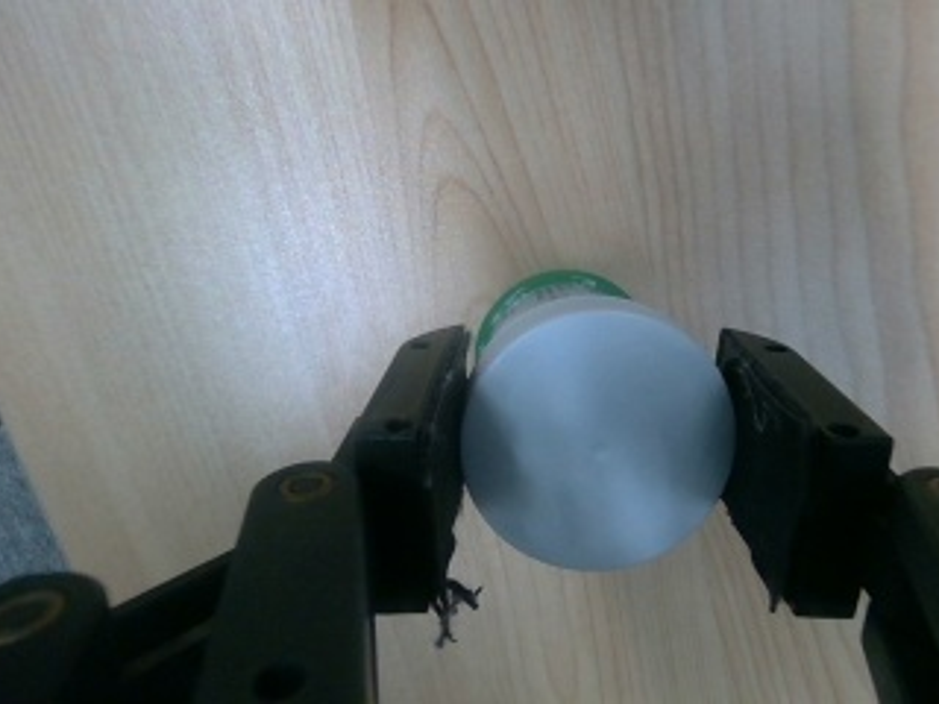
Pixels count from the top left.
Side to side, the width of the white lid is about 1.5 inches.
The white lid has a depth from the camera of 3.4 inches.
